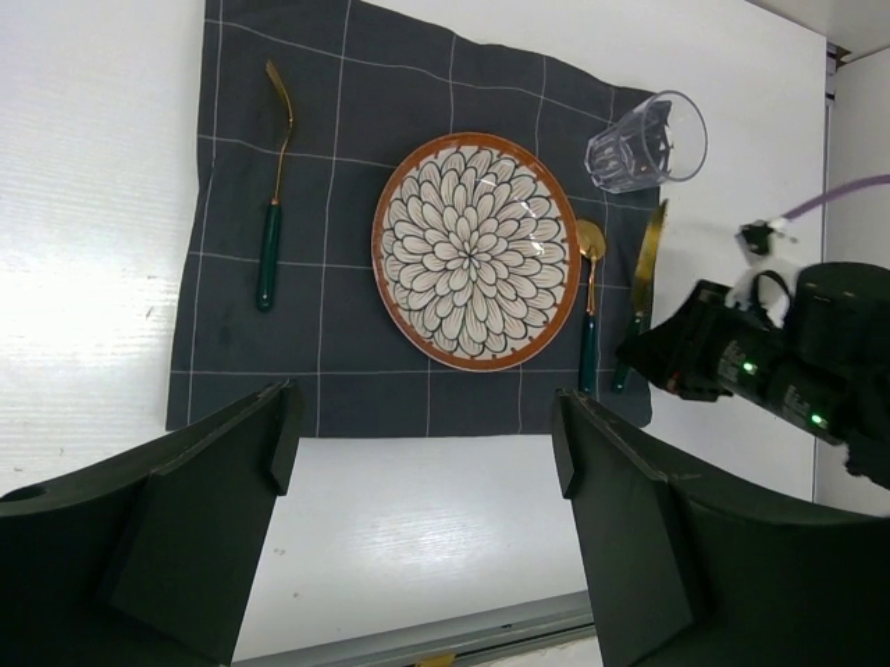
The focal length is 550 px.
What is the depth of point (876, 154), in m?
0.76
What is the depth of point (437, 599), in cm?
50.1
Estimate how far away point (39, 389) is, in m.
0.37
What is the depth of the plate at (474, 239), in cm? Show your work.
Physical size ≈ 20.6 cm
Edge pixels: (476, 134), (476, 370)
Size in the image = 370 − 134 = 236 px
Depth = focal length × physical size / size in the image = 550 × 20.6 / 236 = 48.0 cm
